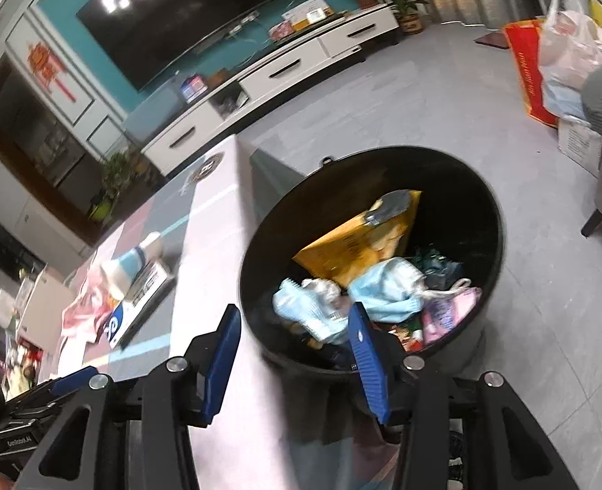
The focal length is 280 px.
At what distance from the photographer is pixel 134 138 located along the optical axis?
1.704 meters

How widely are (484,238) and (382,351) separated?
180 millimetres

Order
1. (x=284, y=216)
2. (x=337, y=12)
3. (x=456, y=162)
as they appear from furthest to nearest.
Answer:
(x=337, y=12)
(x=284, y=216)
(x=456, y=162)

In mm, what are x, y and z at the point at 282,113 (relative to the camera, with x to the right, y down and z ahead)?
(-118, -849, 1667)

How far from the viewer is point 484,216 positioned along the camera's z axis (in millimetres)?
188

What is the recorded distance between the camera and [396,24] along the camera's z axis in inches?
57.62

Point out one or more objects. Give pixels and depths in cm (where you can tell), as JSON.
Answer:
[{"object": "black trash bin", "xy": [497, 217], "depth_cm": 15.5}, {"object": "blue face mask", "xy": [388, 285], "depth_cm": 26.2}, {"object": "white TV cabinet", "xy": [279, 80], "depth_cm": 162.8}, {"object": "yellow snack bag", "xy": [361, 240], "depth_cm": 28.4}, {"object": "red bag", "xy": [529, 71]}]

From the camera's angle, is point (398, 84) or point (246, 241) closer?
point (246, 241)

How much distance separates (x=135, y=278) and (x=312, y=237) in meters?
0.232

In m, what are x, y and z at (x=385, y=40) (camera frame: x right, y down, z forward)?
(0.646, -1.542, 1.633)

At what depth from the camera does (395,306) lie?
24.0 cm

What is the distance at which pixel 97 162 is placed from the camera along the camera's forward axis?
191.0 centimetres

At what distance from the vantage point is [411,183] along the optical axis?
0.268m

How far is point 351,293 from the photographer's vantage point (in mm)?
273

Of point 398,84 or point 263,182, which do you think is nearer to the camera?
point 263,182

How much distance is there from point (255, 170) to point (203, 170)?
102 millimetres

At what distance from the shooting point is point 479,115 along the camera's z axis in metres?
0.808

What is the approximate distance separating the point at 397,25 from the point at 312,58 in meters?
0.711
